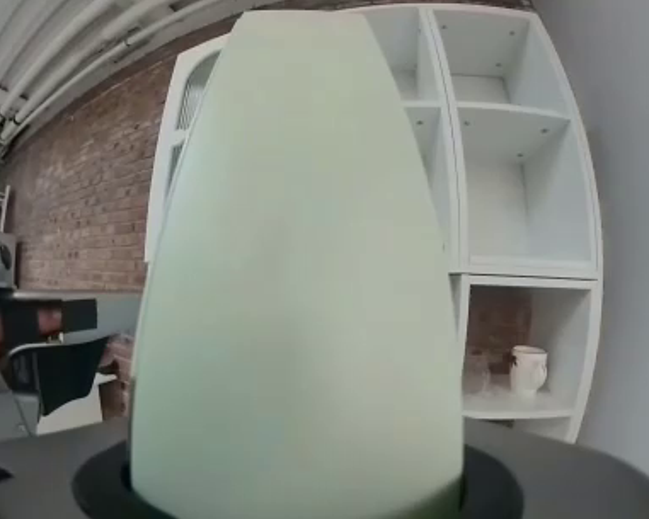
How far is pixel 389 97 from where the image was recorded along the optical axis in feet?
0.285

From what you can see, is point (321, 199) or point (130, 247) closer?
point (321, 199)

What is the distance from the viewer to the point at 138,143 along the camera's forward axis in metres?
1.034

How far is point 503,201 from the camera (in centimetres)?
64.5

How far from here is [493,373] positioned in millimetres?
668

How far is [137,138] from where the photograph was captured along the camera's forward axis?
3.415 ft

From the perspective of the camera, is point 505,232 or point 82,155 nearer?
point 505,232

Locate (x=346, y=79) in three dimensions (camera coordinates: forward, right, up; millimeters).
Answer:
(86, 9, 66)

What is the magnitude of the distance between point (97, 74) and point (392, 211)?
2310 millimetres

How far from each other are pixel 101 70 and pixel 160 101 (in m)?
0.858

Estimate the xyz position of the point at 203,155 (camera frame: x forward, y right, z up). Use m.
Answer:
(0.068, -0.034, 0.031)

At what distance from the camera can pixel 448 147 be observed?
0.451 meters

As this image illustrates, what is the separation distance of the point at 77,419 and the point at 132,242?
2.745ft

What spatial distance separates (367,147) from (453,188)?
17.41 inches

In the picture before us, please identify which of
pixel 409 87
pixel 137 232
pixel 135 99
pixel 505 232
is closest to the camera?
pixel 505 232

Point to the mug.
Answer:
[528,366]

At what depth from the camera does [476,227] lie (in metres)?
0.656

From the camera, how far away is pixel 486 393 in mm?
473
